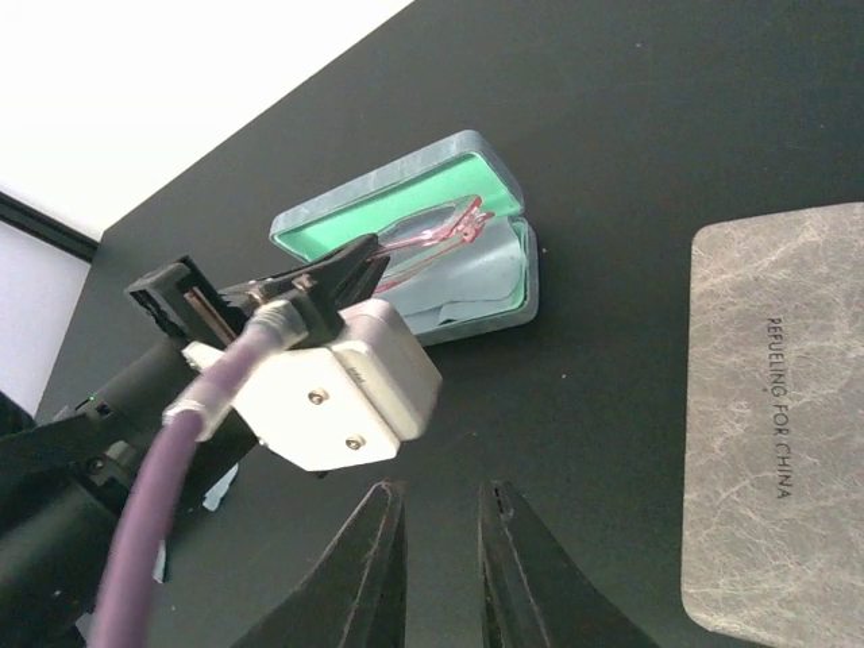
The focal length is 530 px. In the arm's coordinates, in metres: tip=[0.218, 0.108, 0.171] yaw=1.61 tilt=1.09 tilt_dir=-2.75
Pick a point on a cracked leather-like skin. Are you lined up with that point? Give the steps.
Cracked leather-like skin: at (772, 560)
Spot straight below the gripper: (663, 578)
Error right in the image ≈ 0.042 m
Error up in the image ≈ 0.000 m
Image right, in the arm's axes = (cos(yaw), sin(yaw)) = (cos(1.61), sin(1.61)) = (-0.039, 0.999)
Image up, in the arm's axes = (-sin(yaw), cos(yaw)) = (-0.999, -0.039)
Move = error right × image right + error up × image up = 0.042 × (-0.039, 0.999) + 0.000 × (-0.999, -0.039) = (-0.002, 0.042) m
New position = tip + move = (0.218, 0.108) + (-0.002, 0.042) = (0.216, 0.150) m
Length of the move = √((-0.002)² + 0.042²) = 0.042 m
Lined up (within 0.02 m)? 0.042 ≥ 0.02, so no
